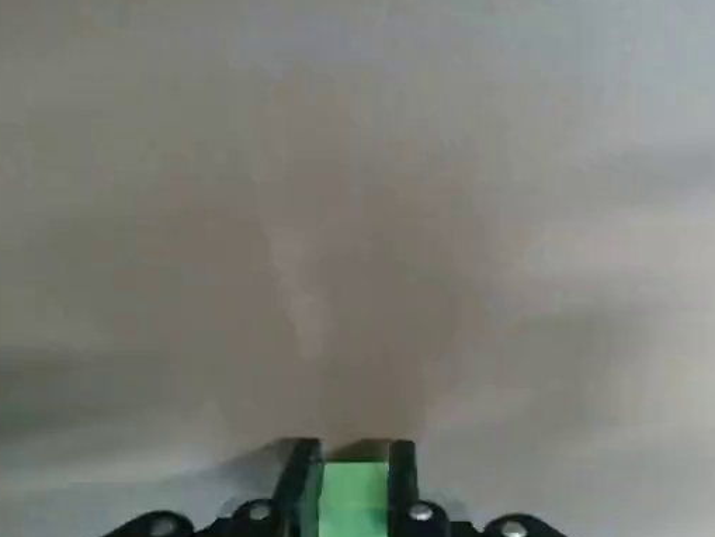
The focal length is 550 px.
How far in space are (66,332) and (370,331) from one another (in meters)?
0.08

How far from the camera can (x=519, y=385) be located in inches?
5.91

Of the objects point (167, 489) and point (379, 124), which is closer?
point (379, 124)

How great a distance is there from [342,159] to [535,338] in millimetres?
70

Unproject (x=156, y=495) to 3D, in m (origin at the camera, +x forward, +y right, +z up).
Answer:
(0.161, -0.060, -0.067)

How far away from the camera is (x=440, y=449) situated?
0.512 feet

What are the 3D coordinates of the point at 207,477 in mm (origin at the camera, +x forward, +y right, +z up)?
(159, -44, -61)

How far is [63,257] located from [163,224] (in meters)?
0.03

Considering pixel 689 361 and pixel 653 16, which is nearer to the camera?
pixel 653 16

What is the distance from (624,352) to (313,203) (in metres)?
0.09

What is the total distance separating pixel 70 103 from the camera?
5.19 inches

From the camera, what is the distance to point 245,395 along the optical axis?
0.15m

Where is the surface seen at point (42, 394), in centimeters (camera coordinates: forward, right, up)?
(15.3, -8.7, -3.5)

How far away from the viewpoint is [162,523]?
0.10 meters

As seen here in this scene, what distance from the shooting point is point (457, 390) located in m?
0.15

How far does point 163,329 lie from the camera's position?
14.7 centimetres

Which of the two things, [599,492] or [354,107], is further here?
[599,492]

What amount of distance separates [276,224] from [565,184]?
7.3cm

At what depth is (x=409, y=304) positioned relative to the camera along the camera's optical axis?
0.14 metres

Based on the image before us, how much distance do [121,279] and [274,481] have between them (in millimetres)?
72

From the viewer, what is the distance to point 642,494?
0.525 ft
